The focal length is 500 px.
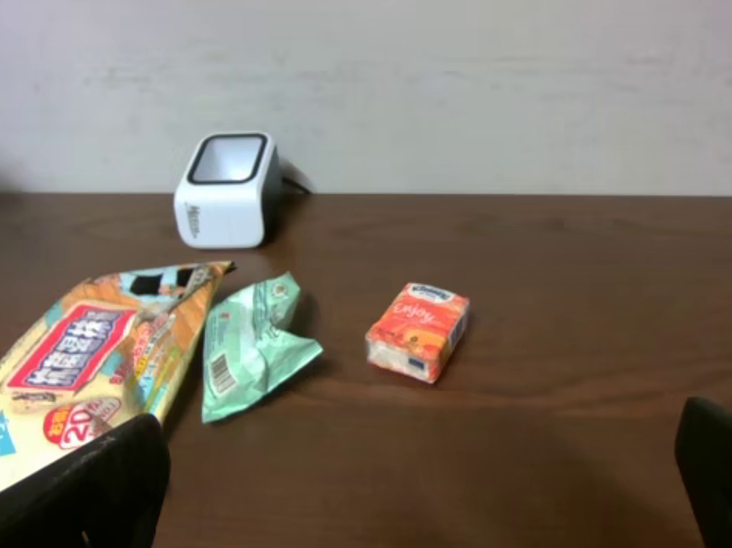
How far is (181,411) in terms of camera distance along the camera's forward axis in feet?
1.10

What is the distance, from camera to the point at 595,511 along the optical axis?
0.799 ft

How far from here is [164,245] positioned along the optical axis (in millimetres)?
539

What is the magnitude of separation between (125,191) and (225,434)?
1.574ft

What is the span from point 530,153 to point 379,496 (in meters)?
0.43

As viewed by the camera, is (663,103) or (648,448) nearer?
(648,448)

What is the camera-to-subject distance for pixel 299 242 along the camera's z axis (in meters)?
0.52

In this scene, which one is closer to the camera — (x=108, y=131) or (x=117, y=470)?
(x=117, y=470)

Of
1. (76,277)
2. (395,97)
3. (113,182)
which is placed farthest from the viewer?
(113,182)

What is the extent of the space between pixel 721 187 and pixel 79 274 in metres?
0.69

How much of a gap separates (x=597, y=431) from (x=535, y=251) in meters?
0.22

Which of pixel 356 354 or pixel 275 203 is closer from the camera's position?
pixel 356 354

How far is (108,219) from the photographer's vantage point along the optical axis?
60.9 cm

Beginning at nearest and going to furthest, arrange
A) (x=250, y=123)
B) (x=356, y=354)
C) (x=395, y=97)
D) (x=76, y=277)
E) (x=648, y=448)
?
(x=648, y=448) < (x=356, y=354) < (x=76, y=277) < (x=395, y=97) < (x=250, y=123)

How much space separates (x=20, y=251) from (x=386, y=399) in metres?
0.45

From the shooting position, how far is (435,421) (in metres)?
0.31

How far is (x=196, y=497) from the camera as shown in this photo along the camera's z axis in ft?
0.91

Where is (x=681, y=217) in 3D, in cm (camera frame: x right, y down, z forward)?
(33.8, -6.0, 50.3)

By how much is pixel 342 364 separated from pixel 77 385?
0.16m

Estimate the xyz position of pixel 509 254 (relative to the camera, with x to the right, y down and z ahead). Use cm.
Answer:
(13.7, -1.8, 46.7)

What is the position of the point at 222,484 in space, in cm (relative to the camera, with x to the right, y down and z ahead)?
(-7.8, 11.6, 28.3)

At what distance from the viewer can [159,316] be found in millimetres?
365

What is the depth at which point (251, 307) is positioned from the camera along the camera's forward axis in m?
0.37
